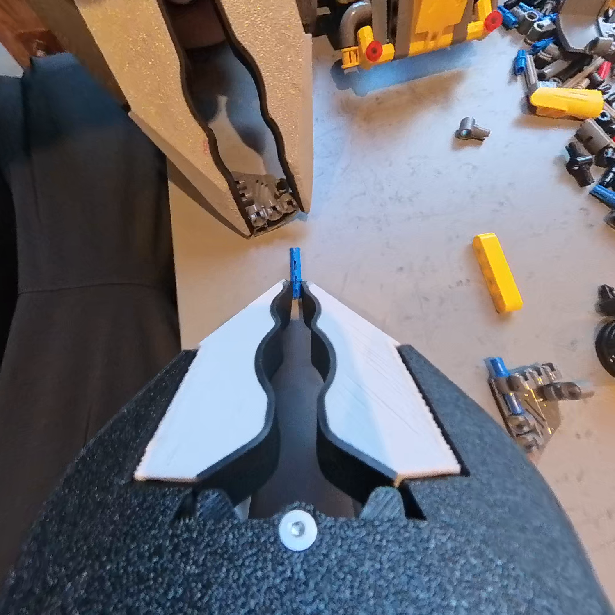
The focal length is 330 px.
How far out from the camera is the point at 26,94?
27.2 centimetres

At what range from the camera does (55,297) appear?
0.751ft

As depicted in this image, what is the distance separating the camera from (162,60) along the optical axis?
119mm

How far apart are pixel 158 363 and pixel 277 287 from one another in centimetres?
15.5

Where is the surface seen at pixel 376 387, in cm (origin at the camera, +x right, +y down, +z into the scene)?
(1.7, 2.0, 8.3)

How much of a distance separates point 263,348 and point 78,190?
244 mm

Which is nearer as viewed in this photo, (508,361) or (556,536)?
(556,536)

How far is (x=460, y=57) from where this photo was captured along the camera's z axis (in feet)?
0.664

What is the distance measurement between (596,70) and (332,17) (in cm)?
15.4

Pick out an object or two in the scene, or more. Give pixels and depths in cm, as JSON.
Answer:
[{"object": "small blue plastic connector pin", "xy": [295, 268], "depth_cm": 15.4}]

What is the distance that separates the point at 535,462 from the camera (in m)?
0.139

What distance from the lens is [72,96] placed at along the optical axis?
0.270 meters

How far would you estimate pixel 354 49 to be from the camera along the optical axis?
0.173 meters

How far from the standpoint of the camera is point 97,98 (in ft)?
0.891

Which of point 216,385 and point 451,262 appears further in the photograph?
point 451,262

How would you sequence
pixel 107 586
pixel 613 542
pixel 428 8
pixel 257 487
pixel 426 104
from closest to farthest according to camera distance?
pixel 107 586, pixel 257 487, pixel 613 542, pixel 428 8, pixel 426 104

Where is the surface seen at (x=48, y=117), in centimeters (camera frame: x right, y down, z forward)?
(-20.7, -15.0, 26.3)

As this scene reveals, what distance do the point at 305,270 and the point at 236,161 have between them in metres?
0.071
